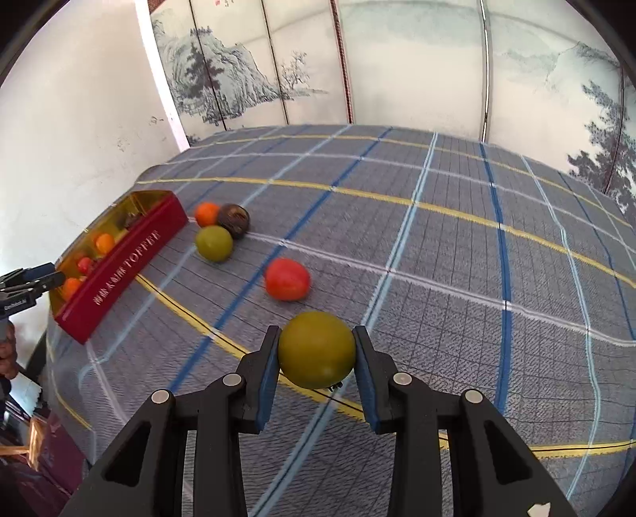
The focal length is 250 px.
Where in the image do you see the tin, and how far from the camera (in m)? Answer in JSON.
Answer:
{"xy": [119, 271], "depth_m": 0.219}

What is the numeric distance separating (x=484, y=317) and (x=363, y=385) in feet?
0.41

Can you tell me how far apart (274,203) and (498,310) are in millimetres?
265

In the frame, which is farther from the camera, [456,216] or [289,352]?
[456,216]

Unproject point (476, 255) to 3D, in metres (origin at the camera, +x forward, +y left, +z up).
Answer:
(0.189, -0.145, 0.014)

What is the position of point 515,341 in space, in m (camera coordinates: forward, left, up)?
(0.128, -0.144, -0.051)

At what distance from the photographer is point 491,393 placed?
11.1cm

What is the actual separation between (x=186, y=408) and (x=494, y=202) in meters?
0.35

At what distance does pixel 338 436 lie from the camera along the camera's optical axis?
4.57 inches

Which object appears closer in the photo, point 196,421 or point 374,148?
point 196,421

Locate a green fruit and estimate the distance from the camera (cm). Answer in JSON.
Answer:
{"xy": [317, 349], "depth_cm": 9.7}

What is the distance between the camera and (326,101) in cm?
82.5

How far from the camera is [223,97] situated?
1.13 meters

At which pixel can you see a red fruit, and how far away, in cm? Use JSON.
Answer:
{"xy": [287, 278], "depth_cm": 17.3}

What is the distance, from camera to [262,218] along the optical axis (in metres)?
0.27

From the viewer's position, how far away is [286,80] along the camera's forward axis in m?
0.91

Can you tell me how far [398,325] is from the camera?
15.9 cm

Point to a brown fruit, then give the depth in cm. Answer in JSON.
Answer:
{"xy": [235, 221], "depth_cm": 23.8}

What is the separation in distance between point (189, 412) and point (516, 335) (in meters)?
0.20

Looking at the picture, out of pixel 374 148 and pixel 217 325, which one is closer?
pixel 217 325

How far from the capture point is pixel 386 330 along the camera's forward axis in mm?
158

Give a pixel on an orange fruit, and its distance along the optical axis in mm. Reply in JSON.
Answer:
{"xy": [208, 214], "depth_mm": 247}
